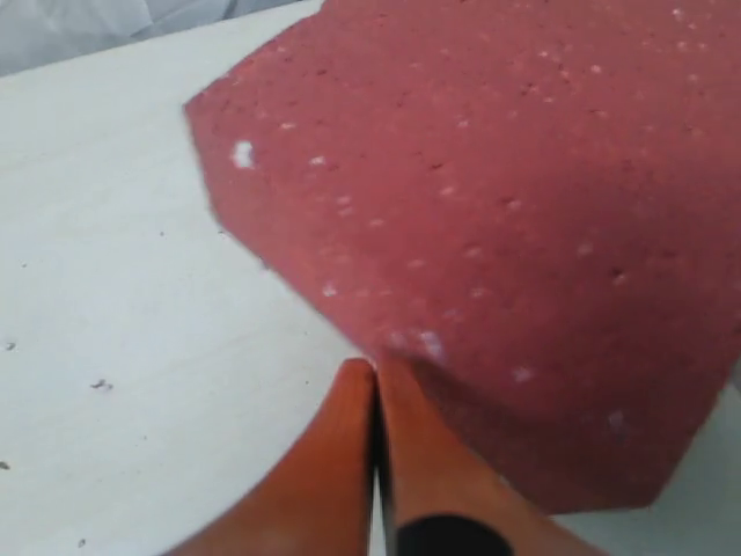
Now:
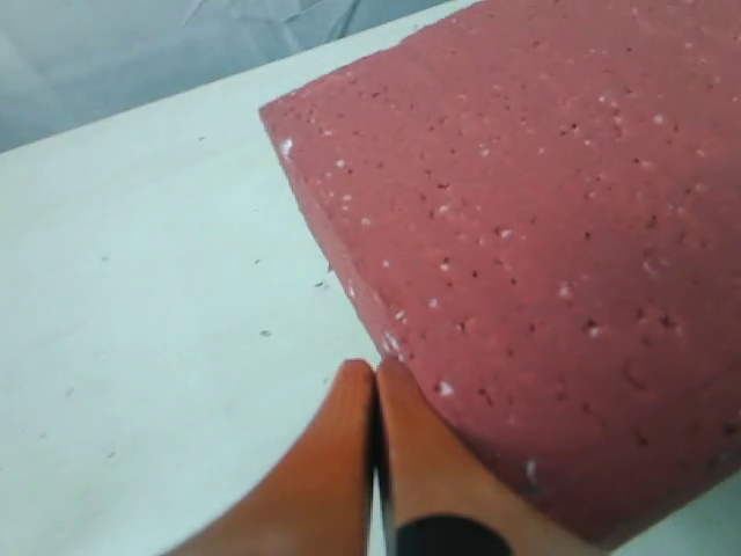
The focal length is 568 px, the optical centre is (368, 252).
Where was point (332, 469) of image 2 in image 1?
on the gripper
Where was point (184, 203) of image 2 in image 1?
out of view
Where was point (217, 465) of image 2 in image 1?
out of view
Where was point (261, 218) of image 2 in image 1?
[59, 273]
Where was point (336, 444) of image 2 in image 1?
on the gripper
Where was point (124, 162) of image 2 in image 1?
out of view
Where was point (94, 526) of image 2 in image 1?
out of view
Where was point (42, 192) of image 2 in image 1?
out of view
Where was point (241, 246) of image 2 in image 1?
[24, 314]
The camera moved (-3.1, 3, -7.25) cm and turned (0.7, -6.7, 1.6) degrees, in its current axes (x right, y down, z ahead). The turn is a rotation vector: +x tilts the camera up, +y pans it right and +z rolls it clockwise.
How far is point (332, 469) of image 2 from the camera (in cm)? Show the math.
In image 1: it moves with the camera, so can't triangulate
Estimated depth ≈ 7.6 cm
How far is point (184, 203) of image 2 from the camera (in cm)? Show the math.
In image 1: out of view, so can't triangulate
Estimated depth ≈ 29.7 cm
